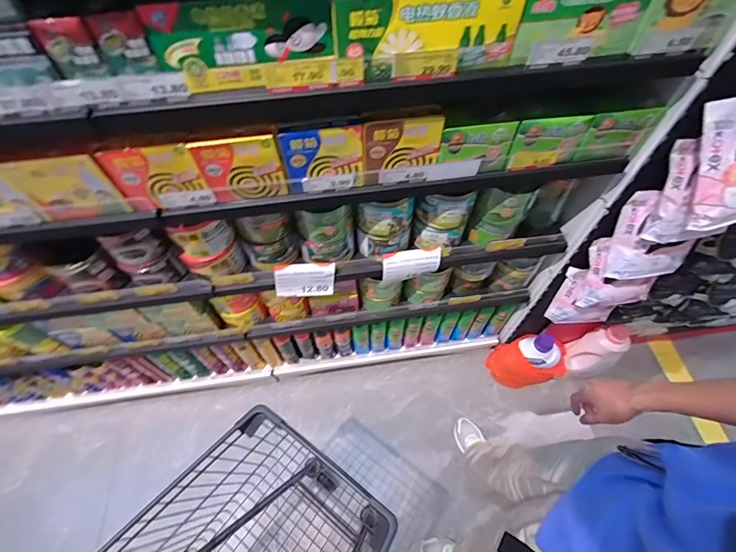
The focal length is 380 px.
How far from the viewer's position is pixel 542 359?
52.67 inches

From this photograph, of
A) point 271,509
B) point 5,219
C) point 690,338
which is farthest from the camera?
point 690,338

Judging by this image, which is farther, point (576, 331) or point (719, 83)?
point (576, 331)

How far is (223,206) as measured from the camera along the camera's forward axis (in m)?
0.717

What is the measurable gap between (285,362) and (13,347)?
78.9 cm

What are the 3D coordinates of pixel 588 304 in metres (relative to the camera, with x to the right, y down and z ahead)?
(0.584, 0.076, 1.002)

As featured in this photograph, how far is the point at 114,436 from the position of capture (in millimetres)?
1566

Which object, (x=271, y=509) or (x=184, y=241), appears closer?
(x=184, y=241)

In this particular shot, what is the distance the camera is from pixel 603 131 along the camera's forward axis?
0.692m

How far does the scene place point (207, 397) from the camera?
154.0cm

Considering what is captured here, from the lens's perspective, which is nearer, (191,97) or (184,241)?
(191,97)

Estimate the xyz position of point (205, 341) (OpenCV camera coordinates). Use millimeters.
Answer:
(-498, 201, 1156)

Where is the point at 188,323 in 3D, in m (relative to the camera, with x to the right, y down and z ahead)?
(-0.507, 0.134, 1.069)

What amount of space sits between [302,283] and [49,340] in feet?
2.463

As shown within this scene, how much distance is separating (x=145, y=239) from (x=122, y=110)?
0.346 metres

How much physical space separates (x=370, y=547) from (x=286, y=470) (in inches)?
10.76

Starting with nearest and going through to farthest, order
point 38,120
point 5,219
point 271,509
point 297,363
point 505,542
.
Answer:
1. point 38,120
2. point 505,542
3. point 5,219
4. point 271,509
5. point 297,363

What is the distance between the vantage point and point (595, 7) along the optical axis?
0.517 meters

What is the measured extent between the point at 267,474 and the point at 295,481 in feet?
0.248

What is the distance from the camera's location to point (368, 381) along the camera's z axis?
158.3cm

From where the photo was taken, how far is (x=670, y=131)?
68.1 cm

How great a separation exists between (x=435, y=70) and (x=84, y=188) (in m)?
0.591

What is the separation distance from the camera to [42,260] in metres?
0.790
